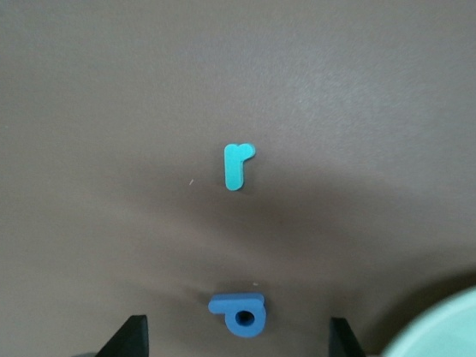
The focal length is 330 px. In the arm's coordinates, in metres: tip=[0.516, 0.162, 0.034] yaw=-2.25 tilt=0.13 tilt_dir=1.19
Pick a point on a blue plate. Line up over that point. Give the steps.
Blue plate: at (475, 337)
Where the gripper would land: (250, 299)
Offset right in the picture ≈ 0.128 m
Offset up in the picture ≈ -0.020 m
Picture right, in the arm's axes = (cos(yaw), sin(yaw)) = (cos(-2.25), sin(-2.25)) = (-0.628, -0.778)
Picture up, in the arm's axes = (-sin(yaw), cos(yaw)) = (0.778, -0.628)
Move = offset right × picture right + offset up × picture up = 0.128 × (-0.628, -0.778) + (-0.020) × (0.778, -0.628) = (-0.096, -0.087) m
Target = tip + move = (0.516, 0.162) + (-0.096, -0.087) = (0.420, 0.075) m
Distance to move = √((-0.096)² + (-0.087)²) = 0.130 m
Lined up before moving (within 0.02 m)? 0.130 ≥ 0.02, so no
